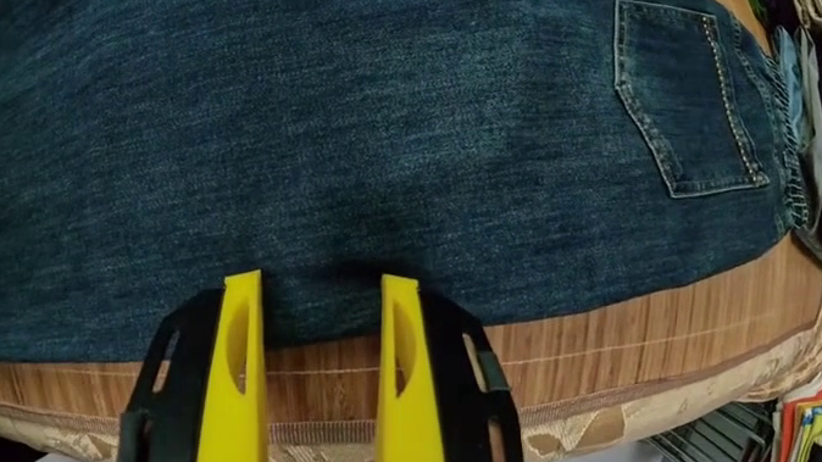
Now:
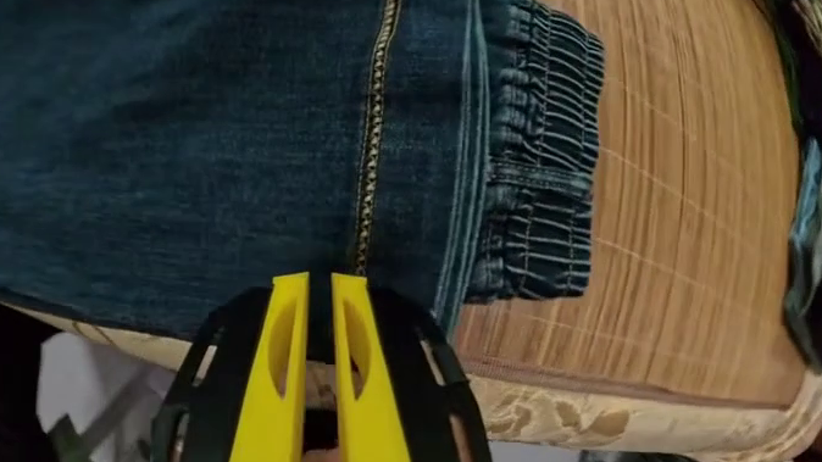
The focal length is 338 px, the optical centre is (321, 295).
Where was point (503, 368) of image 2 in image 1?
hidden
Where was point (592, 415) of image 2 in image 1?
[575, 435]
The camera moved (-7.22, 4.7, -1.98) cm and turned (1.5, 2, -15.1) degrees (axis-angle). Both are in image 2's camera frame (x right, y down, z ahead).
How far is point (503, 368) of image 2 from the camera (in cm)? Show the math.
In image 1: hidden, so can't triangulate
Estimated depth ≈ 19.4 cm
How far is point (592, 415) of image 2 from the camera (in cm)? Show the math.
In image 1: (575, 435)
Lens distortion: too large to triangulate
Estimated depth ≈ 19.9 cm
